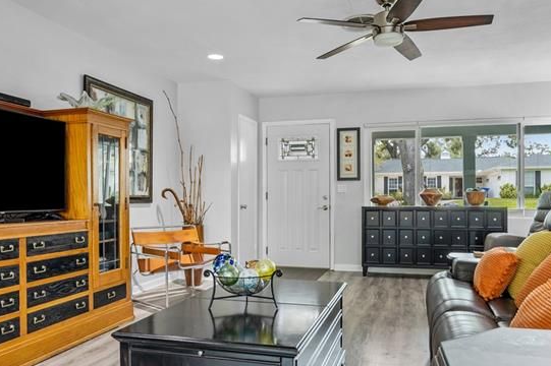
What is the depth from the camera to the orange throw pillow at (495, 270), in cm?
270.9
